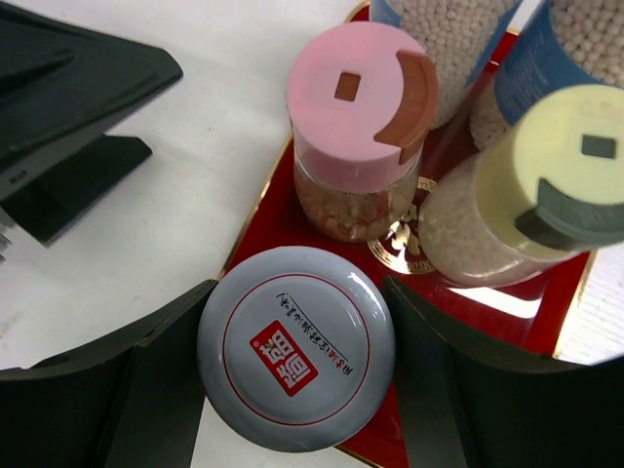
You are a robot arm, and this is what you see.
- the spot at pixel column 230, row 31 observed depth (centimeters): 25
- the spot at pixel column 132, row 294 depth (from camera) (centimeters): 22
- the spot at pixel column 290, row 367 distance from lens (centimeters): 11
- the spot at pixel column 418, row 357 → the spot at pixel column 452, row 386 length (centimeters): 2
